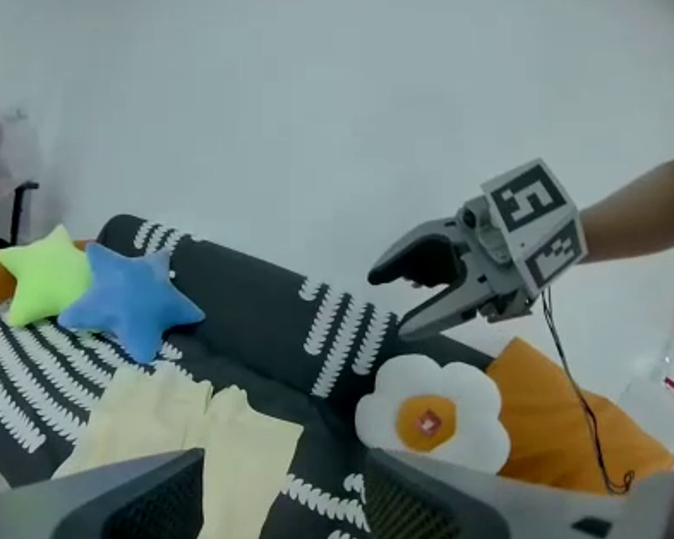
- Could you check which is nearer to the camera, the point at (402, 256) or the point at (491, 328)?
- It looks like the point at (402, 256) is nearer.
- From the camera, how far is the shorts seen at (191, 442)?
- 32.9 cm, roughly.
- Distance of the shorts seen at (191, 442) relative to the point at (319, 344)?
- Best guess: 38.2 cm.
